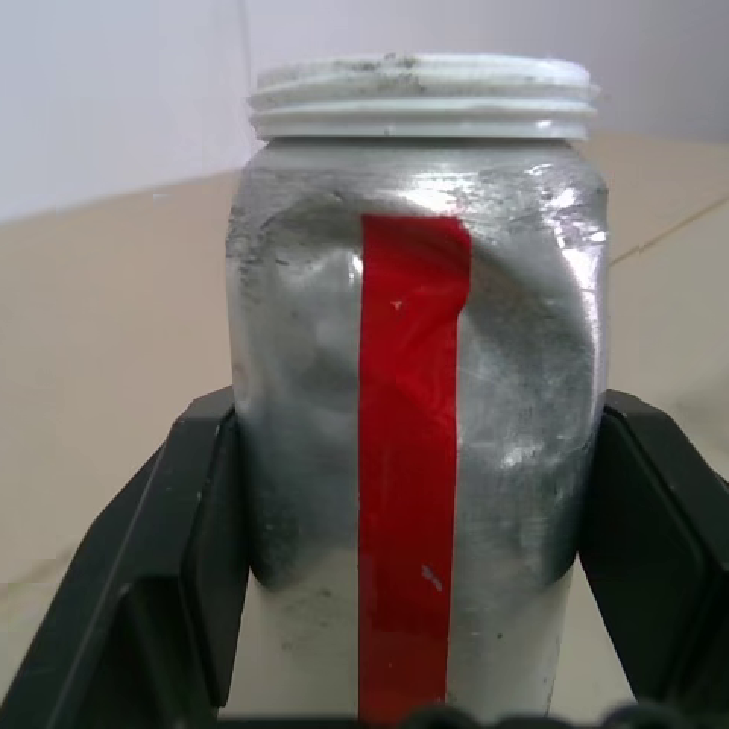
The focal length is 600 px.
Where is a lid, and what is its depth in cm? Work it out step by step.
Location: (424, 94)
Edges: (251, 96), (594, 95)
Size in the image = √((594 − 251)² + (96 − 95)²) = 343 px
True size ≈ 3.9 cm
Distance = focal length × true size / size in the image = 600 × 3.9 / 343 = 6.8 cm
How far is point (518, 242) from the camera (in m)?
0.063
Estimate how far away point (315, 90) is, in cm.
6.5
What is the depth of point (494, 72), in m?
0.062
